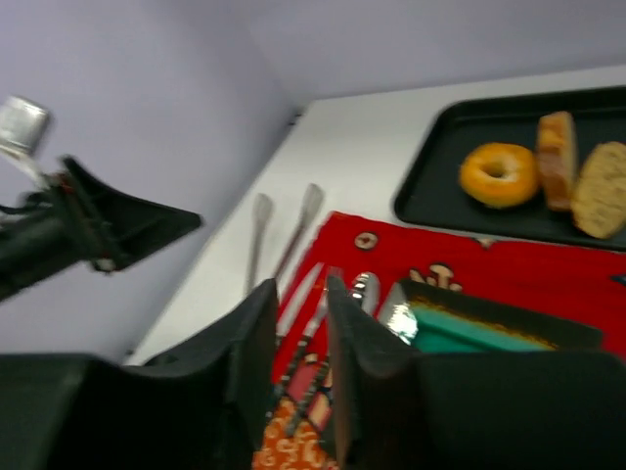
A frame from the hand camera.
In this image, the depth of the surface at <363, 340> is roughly 0.086 meters.
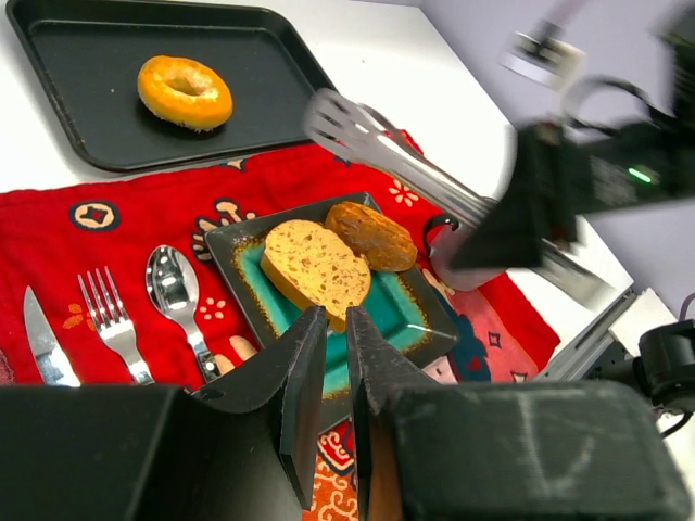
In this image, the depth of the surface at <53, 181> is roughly 0.372 meters.
